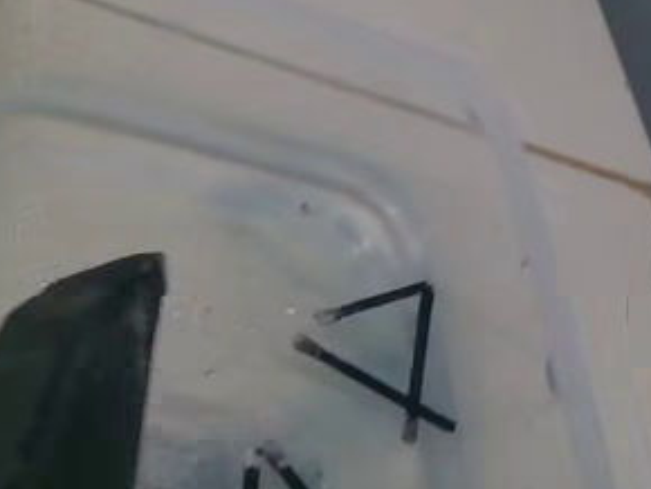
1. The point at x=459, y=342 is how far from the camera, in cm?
That's 24.3 centimetres.
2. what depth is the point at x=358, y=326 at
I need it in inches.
About 9.3 inches.
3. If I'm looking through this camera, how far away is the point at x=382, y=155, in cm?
That's 27.3 centimetres.
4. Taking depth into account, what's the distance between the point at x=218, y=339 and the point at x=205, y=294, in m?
About 0.013 metres apart.
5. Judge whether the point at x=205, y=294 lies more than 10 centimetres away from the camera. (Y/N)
Y
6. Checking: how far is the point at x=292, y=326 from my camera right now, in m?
0.227 metres.
